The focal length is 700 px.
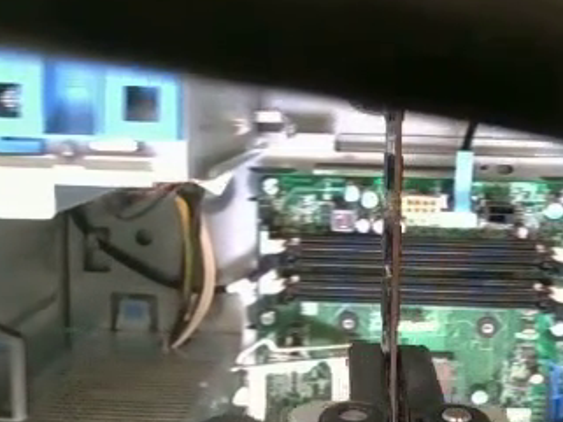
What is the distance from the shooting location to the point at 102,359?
1.197 feet

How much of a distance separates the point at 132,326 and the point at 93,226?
2.36 inches

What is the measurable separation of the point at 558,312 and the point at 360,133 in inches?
5.49

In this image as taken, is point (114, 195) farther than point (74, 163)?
Yes

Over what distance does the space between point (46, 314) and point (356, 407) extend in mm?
295

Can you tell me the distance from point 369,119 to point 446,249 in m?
0.081

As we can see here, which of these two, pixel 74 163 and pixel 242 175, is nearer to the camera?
pixel 74 163

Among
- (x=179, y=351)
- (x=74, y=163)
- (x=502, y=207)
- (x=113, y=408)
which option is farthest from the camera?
(x=179, y=351)

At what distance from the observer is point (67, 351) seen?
382 millimetres

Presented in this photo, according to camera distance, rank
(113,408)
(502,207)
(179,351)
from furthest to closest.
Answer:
1. (179,351)
2. (502,207)
3. (113,408)

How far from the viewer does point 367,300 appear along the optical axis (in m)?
0.368

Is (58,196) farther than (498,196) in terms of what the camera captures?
No

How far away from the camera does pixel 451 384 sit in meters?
0.377

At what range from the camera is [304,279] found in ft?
1.216

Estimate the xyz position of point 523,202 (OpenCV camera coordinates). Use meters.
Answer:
(0.127, -0.005, 0.355)

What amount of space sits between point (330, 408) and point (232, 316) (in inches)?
10.53

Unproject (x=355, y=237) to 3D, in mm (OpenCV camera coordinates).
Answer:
(39, 14, 363)

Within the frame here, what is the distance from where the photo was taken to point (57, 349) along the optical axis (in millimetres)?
382

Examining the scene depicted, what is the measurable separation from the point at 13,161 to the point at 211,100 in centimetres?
6.9

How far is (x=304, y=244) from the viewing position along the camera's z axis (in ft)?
1.205

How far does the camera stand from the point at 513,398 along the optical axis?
1.230ft

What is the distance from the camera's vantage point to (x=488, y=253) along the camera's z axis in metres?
0.356

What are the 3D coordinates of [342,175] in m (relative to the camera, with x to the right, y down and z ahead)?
(0.033, -0.019, 0.365)
